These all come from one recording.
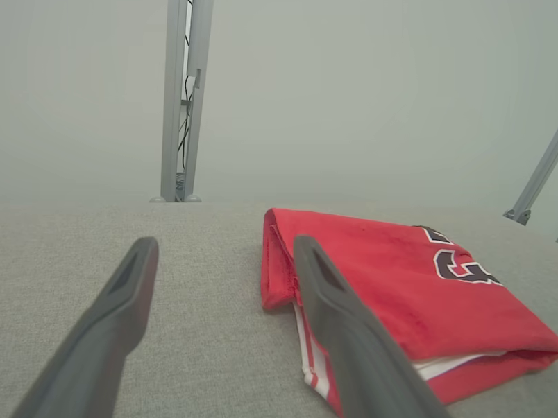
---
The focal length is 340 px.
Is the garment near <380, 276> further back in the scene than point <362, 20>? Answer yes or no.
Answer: no
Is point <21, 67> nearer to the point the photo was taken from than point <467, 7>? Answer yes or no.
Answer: yes
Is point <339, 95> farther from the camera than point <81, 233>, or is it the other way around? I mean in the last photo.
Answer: point <339, 95>
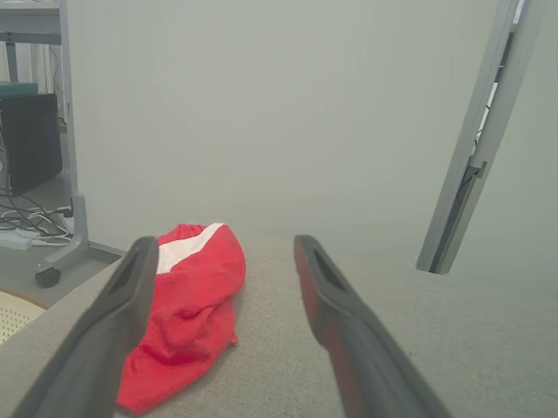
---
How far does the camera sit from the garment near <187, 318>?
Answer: 27.4 cm
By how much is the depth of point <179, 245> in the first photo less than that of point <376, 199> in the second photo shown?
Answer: 46.1 cm
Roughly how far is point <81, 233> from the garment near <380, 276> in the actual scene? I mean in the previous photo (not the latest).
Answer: 27.7 cm
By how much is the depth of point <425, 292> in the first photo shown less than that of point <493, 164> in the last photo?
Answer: 45.3 cm
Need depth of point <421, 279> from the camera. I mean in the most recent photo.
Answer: 49.5 cm
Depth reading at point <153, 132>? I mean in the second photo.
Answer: 83.3 cm
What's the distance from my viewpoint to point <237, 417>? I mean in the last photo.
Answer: 25.2 cm
